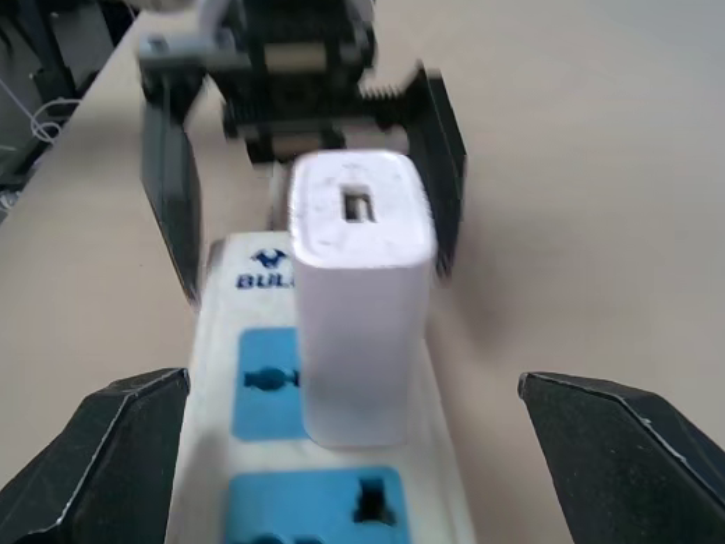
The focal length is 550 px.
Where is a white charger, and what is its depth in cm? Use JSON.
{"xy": [359, 296], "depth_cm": 9.1}
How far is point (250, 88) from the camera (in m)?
0.178
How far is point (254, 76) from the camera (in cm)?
17.3
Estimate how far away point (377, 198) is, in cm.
10.0
